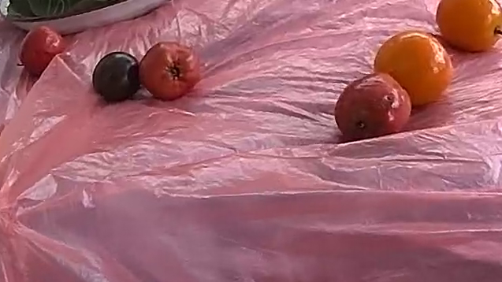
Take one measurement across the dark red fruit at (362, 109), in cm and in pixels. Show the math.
True size ≈ 3.4 cm
Endpoints: (335, 117), (408, 96)
Apparent size = √((408 - 335)² + (117 - 96)²) = 76 px
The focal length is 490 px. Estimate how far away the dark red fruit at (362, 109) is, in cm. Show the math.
Depth = focal length × true size / apparent size = 490 × 3.4 / 76 = 21.9 cm
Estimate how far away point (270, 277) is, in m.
0.149
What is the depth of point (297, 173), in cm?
16.9
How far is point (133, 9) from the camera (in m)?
0.309
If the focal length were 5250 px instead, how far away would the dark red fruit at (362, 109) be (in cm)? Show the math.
Depth = focal length × true size / apparent size = 5250 × 3.4 / 76 = 234.9 cm
